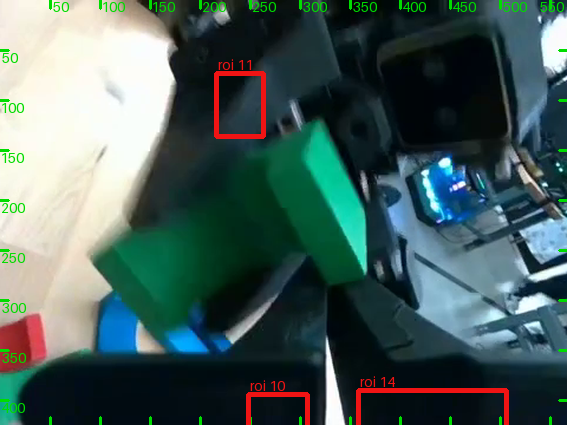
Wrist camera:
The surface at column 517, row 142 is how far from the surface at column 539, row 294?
394.5 cm
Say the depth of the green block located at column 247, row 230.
10.5 cm
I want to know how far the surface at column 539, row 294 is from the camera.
335.2 cm
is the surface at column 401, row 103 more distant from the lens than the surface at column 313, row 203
yep
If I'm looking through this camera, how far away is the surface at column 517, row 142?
13.8 cm
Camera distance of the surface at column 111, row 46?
46.0 cm
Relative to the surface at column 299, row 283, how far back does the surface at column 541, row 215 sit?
311.9 cm
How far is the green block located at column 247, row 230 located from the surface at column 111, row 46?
45.6 cm
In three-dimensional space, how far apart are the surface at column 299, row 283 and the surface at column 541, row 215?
379.6 cm
